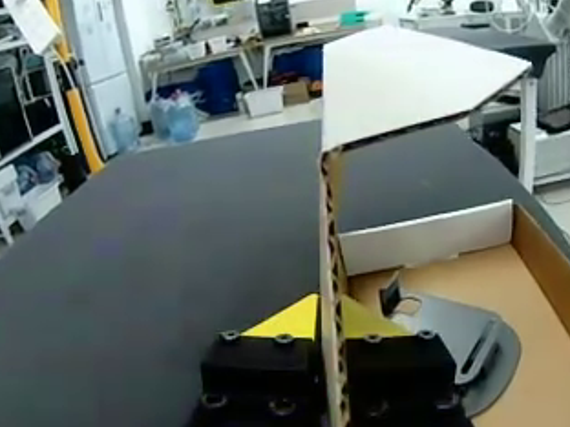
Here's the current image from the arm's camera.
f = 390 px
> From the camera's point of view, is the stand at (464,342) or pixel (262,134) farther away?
Pixel (262,134) sits farther back.
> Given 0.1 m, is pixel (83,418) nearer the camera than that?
No.
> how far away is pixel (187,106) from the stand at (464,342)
I get 3.870 m.
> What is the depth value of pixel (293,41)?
Approximately 4.005 m.
